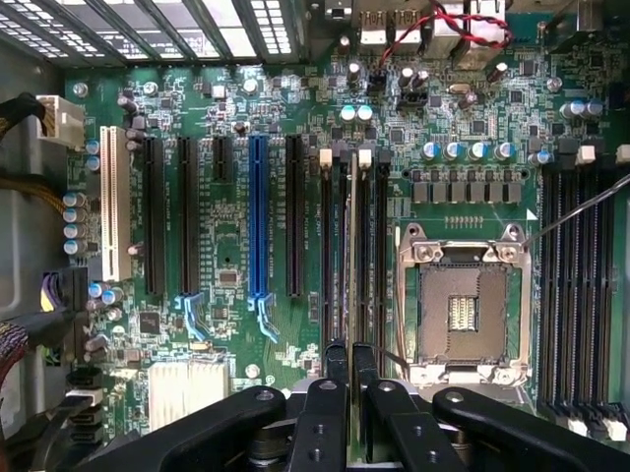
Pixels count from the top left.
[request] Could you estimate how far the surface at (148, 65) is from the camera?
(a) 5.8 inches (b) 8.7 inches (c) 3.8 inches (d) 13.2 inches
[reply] b
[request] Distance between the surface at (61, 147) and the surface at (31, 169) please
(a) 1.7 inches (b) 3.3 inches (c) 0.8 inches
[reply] c
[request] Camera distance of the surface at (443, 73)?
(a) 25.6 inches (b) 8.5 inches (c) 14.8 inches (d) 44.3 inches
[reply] b
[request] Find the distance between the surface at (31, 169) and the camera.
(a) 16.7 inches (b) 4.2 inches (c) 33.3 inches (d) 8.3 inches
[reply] d
